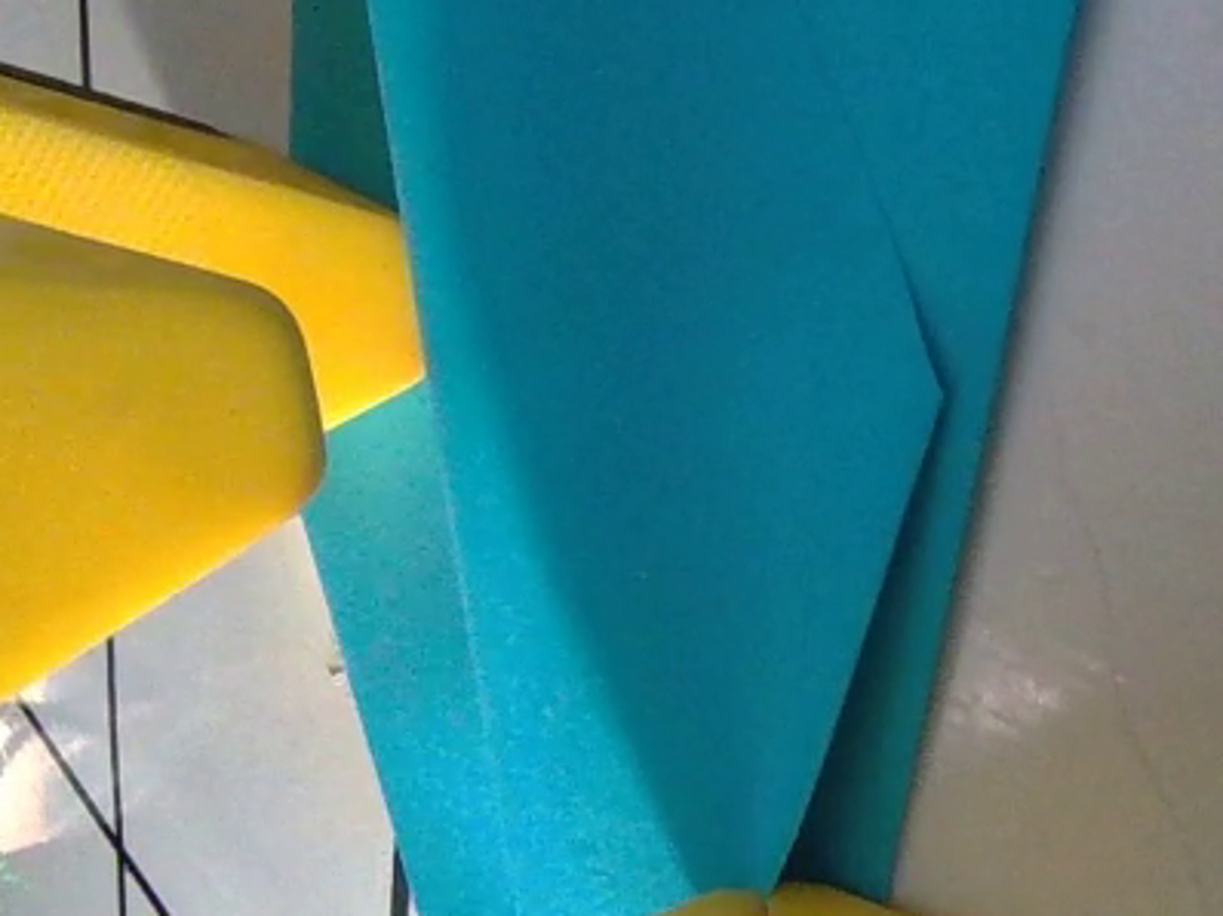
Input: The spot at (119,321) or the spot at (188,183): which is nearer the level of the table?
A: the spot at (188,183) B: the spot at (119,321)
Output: A
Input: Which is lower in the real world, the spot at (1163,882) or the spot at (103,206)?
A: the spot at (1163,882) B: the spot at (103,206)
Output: A
